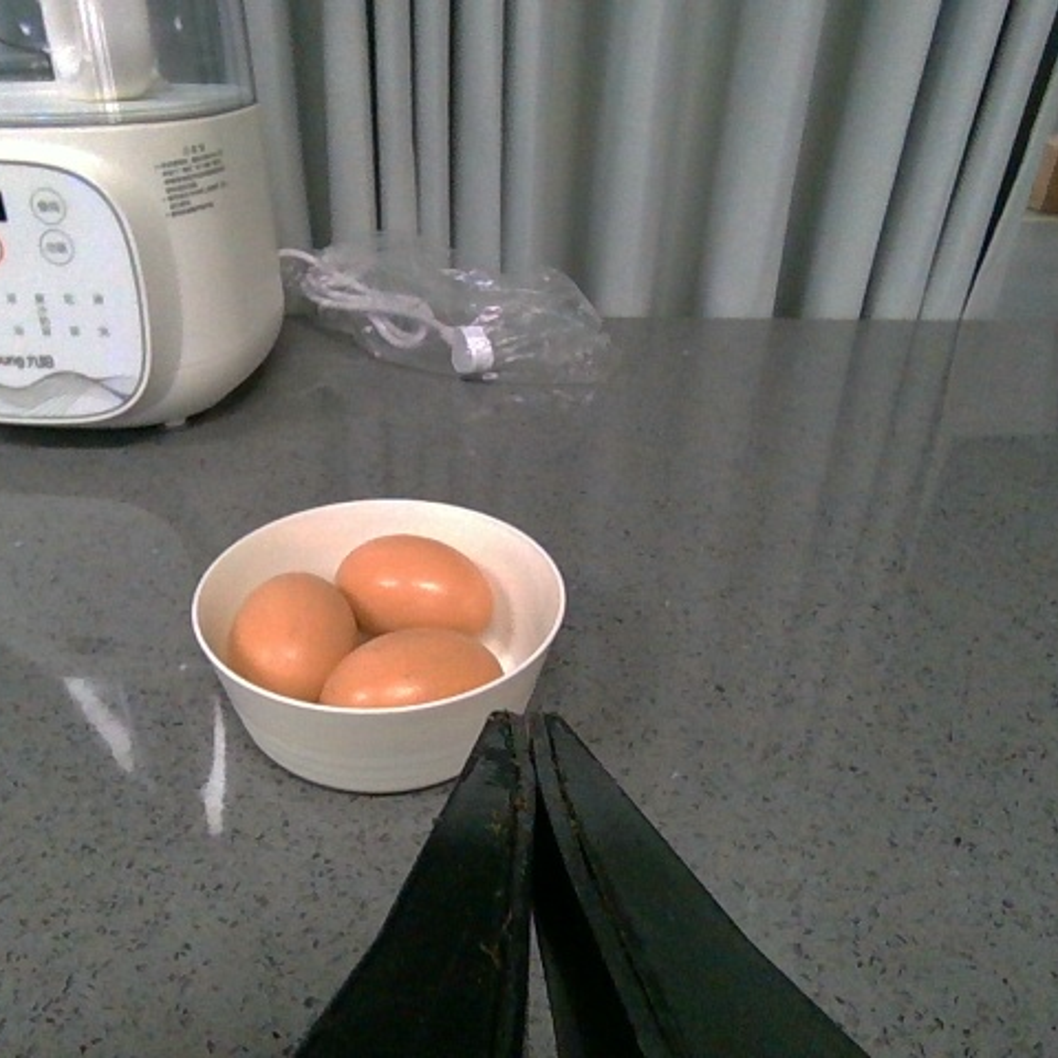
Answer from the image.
Is the bowl more than 26 cm in width?
A. No
B. Yes
A

Tell me how long the egg @ (408, 666) is, end to end.
A. 11.0 cm
B. 5.1 cm
C. 24.1 cm
D. 2.3 cm
B

Can you estimate how far the bowl @ (413, 748) is from the egg @ (408, 666)?
A. 2.3 cm
B. 9.9 cm
C. 4.8 cm
D. 1.1 cm
A

